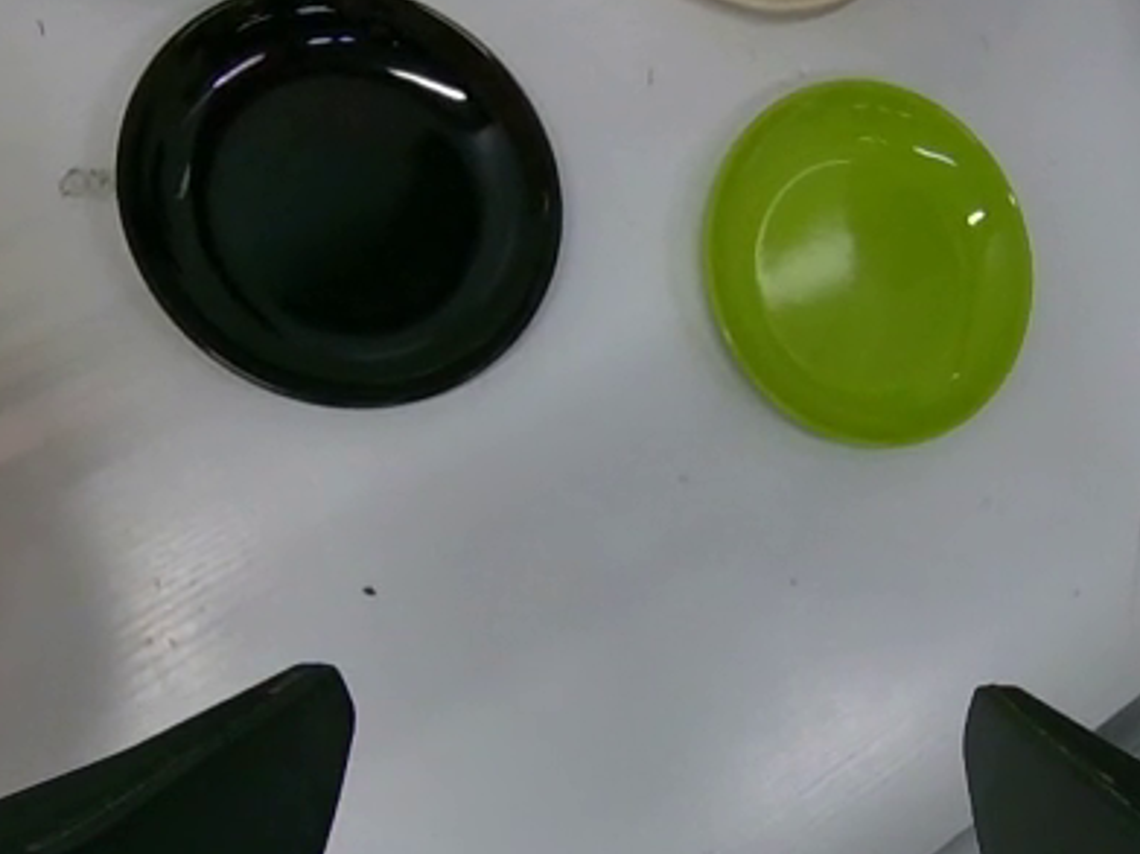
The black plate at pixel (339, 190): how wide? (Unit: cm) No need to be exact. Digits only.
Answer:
15
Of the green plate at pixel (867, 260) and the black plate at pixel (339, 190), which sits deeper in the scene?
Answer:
green plate
